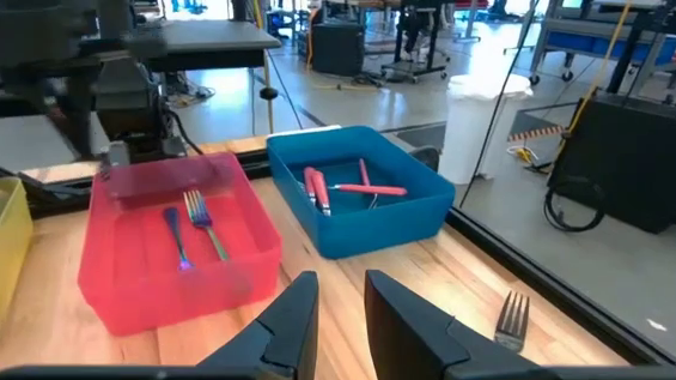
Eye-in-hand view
lateral correction for the dark fork: right 0.191 meters
the dark fork vertical offset from gripper line, tool frame: down 0.175 meters
remaining stroke from fingertips to the dark fork: 0.227 meters
